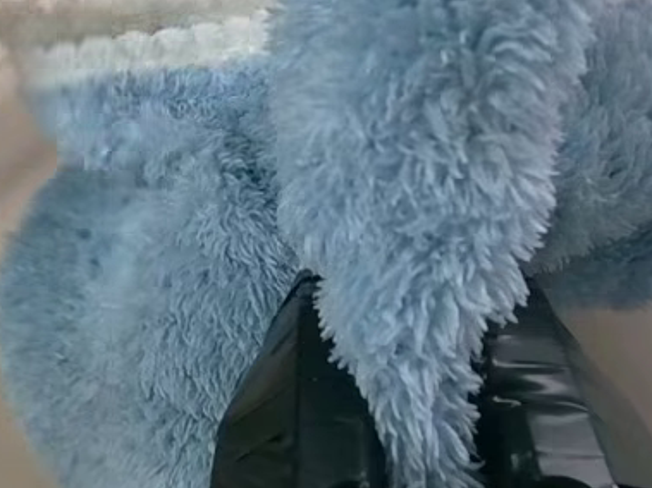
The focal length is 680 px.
What's the depth of the spot at pixel (313,296) in this frame? Tell me briefly.
=> Around 71 millimetres.
whether the spot at pixel (336,76) is farther from the viewer than the spot at pixel (136,399)
Write 1 for yes and 0 for no.
=> 0
Please determine whether the spot at pixel (339,222) is closer to the camera than the spot at pixel (23,339). Write 1 for yes and 0 for no.
=> 1
How far does the spot at pixel (28,427) lie from the point of view of this shot? Answer in a sentence.
=> It's 109 millimetres away.
What's the straight distance from the spot at pixel (313,296) over to the spot at pixel (336,76)? Answer in a sentence.
=> It's about 23 millimetres.
